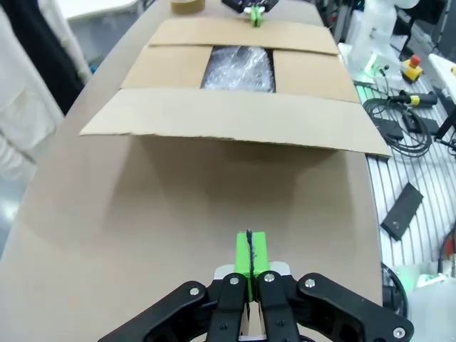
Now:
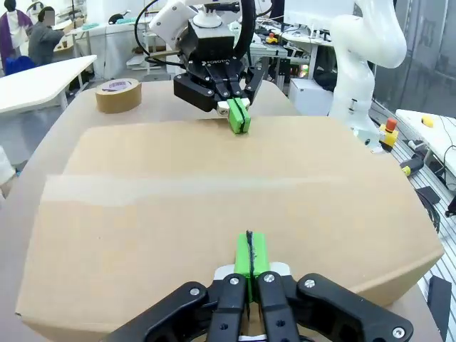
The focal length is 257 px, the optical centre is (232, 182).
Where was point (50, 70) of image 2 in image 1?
out of view
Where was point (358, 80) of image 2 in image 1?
[378, 14]
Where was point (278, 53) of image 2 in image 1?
out of view
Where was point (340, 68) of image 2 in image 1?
[366, 2]
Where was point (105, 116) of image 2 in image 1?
[176, 16]
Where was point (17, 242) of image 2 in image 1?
[108, 83]
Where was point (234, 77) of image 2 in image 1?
out of view
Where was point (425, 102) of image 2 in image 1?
out of view
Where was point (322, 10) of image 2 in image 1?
out of view
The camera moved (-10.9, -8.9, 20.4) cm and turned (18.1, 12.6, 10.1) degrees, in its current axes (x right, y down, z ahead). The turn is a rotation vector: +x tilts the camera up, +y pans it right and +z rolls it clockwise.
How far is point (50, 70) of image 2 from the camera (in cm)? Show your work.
Same point in image 1: out of view, so can't triangulate
Estimated depth ≈ 91.9 cm
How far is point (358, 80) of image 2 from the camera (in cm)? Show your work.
Same point in image 1: (378, 14)
Lens distortion: too large to triangulate
Estimated depth ≈ 57.1 cm
